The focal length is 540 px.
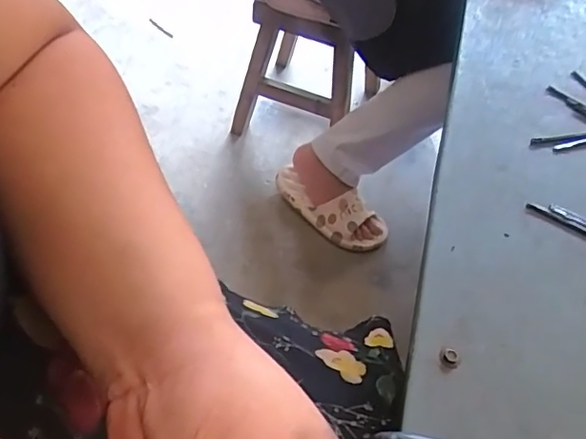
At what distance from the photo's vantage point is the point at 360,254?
1.011 meters

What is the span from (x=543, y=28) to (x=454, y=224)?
0.322m

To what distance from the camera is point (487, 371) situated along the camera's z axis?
1.141 ft

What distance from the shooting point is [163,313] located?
21.4 centimetres

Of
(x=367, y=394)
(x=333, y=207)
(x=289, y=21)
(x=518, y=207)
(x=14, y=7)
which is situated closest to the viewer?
(x=14, y=7)

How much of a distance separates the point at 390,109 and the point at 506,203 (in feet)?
1.828

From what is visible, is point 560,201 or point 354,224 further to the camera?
point 354,224

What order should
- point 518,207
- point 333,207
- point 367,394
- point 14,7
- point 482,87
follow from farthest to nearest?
1. point 333,207
2. point 482,87
3. point 518,207
4. point 367,394
5. point 14,7

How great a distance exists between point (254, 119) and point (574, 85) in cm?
81.3

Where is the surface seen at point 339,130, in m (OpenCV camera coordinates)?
(0.085, -0.163, 0.985)

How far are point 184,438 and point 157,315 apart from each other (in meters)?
0.050

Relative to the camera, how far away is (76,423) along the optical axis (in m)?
0.261

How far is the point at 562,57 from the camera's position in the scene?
0.566 metres

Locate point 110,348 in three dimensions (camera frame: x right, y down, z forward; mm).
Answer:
(-74, 52, 218)

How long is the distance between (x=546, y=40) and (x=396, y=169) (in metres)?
0.638

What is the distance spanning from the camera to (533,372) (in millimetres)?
349

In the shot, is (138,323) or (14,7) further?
(14,7)

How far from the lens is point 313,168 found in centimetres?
102.4

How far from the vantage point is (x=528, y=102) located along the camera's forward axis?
0.510 metres

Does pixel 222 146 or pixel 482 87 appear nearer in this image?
pixel 482 87

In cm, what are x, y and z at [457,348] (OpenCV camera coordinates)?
(10.8, 8.5, 35.4)

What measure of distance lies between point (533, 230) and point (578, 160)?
102 millimetres

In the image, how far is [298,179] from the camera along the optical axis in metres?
1.055
